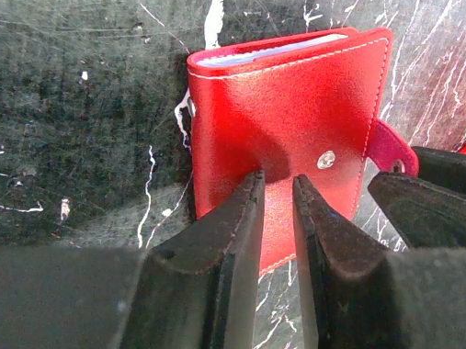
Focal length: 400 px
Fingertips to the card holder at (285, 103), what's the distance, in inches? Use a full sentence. From the end effector fingertips to the card holder at (285, 103) it is 1.3 in.
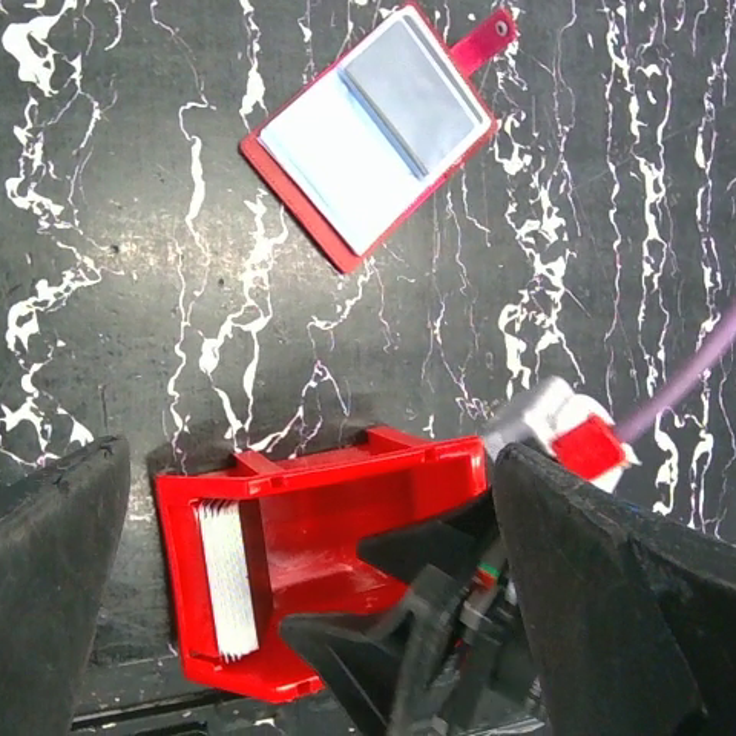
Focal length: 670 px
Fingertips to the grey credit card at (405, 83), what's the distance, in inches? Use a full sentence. From the end effector fingertips to the grey credit card at (405, 83) it is 13.7 in.
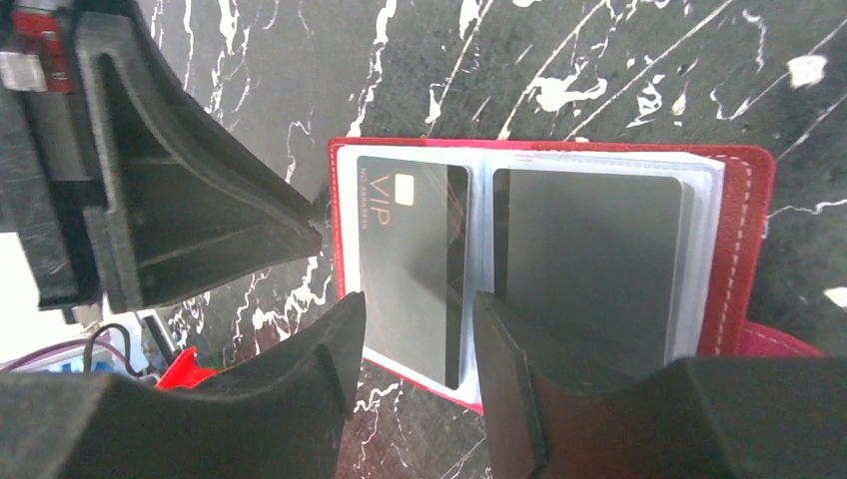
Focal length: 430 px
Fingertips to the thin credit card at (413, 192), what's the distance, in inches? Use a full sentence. From the end effector fingertips to the thin credit card at (413, 192) it is 1.5 in.
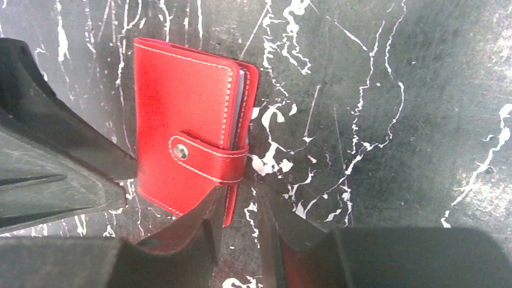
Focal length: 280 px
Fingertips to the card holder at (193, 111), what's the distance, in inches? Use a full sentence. From the end effector fingertips to the card holder at (193, 111) it is 1.9 in.
